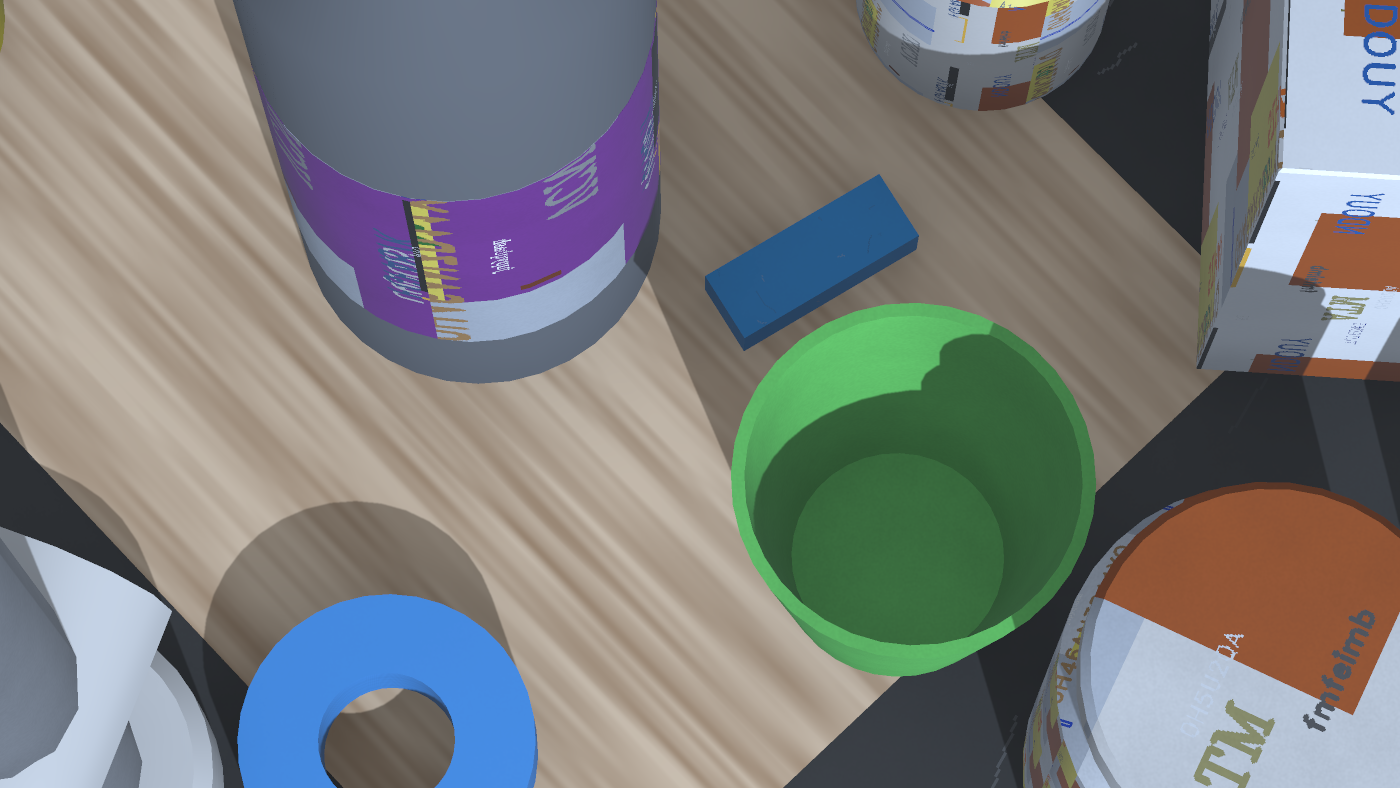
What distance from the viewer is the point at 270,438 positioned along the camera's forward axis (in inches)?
44.52

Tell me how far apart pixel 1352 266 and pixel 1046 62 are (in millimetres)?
112

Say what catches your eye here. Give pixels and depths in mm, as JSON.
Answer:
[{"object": "block", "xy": [811, 262], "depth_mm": 1129}]

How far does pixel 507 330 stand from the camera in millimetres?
1089

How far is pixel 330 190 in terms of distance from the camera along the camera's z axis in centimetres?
100.6

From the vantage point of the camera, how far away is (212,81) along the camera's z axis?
1.153 meters

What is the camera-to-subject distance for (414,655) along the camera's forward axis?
43.25 inches

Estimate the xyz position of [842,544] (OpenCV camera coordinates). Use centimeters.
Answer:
(3.4, 3.6, 112.1)

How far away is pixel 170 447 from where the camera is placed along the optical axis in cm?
113.0

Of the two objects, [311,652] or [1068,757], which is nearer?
[1068,757]

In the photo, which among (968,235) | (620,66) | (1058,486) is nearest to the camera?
(620,66)

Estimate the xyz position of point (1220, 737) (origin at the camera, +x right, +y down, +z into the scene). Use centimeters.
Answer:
(10.9, 7.2, 98.0)

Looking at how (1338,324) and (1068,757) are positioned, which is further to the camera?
(1338,324)

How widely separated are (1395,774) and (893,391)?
0.171 m

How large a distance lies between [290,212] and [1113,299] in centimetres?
20.2

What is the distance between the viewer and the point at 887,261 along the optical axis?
1.137 metres

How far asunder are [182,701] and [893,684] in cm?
16.9

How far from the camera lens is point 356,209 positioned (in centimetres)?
100.8
